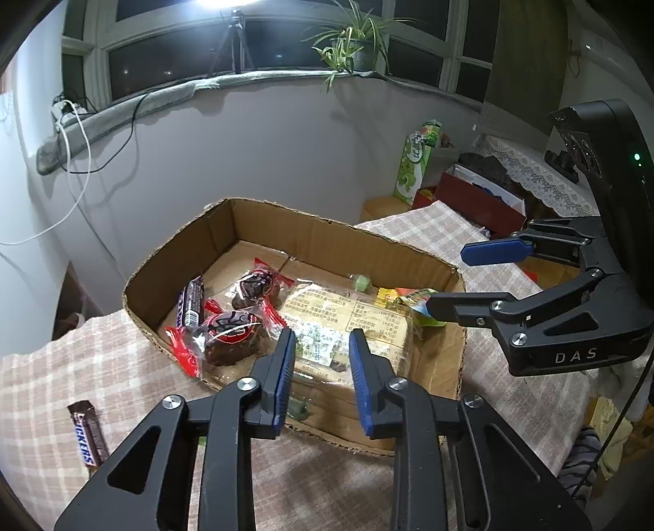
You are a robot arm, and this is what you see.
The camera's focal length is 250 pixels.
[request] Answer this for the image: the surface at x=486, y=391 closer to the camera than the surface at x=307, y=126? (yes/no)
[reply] yes
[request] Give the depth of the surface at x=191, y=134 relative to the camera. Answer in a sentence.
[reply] Measured from the camera, the surface at x=191, y=134 is 44.4 centimetres away.
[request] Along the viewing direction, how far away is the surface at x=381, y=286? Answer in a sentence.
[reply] The picture puts the surface at x=381, y=286 at a depth of 25.5 centimetres.
